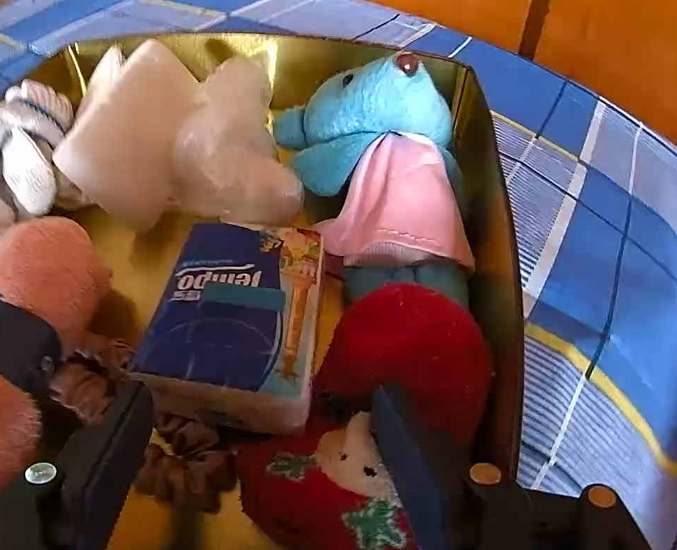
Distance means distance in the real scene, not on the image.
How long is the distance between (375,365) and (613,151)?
0.284 meters

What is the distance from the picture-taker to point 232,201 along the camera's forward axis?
16.5 centimetres

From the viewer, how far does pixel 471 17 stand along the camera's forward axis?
0.381 metres

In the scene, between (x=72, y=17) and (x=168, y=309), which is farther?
(x=72, y=17)

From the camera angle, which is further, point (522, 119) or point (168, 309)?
point (522, 119)

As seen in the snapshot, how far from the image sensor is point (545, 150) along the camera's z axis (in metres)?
0.262

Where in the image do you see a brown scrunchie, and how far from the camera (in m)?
(180, 454), 0.125 m

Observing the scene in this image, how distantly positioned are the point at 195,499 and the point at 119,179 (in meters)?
0.132

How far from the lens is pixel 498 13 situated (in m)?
0.361

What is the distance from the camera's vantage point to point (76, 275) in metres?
0.136

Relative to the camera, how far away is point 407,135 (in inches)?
6.84

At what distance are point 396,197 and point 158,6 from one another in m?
0.424

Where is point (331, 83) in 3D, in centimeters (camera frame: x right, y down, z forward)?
(-0.1, -9.0, 19.0)

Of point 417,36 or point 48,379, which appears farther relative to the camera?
point 417,36

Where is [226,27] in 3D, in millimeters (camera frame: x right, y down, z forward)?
(-97, -236, 351)

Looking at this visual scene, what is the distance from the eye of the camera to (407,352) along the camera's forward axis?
12.1cm

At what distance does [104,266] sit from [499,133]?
0.249 m

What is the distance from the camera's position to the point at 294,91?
0.824 feet
